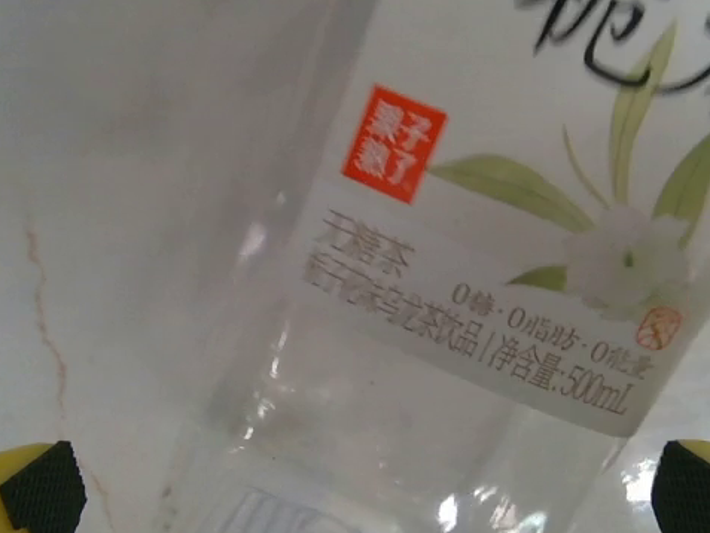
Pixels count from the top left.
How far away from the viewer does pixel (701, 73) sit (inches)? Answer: 2.6in
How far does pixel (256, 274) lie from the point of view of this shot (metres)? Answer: 0.141m
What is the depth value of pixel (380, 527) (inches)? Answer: 6.0in
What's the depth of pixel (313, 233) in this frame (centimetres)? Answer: 8.2cm
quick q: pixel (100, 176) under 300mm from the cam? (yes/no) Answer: yes
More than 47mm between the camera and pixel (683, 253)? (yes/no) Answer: yes
